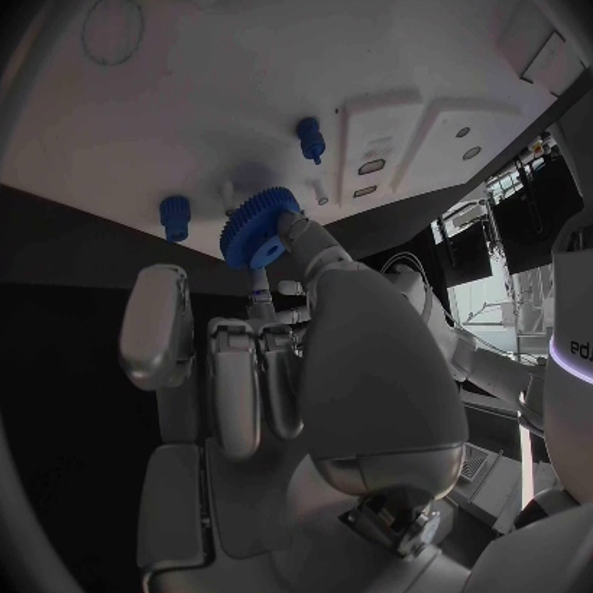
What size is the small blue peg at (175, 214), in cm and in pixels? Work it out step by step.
Physical size ≈ 2.6 cm
Opposite edges: (175, 195), (175, 242)
Apparent size = 242 - 195 = 47 px
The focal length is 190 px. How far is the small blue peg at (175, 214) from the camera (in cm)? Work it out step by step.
Depth = focal length * physical size / apparent size = 190 * 2.6 / 47 = 10.5 cm
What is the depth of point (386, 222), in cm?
33.7
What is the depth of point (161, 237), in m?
0.142
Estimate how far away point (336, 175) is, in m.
0.154
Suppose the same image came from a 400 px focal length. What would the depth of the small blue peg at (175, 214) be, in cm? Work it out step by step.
Depth = focal length * physical size / apparent size = 400 * 2.6 / 47 = 22.1 cm
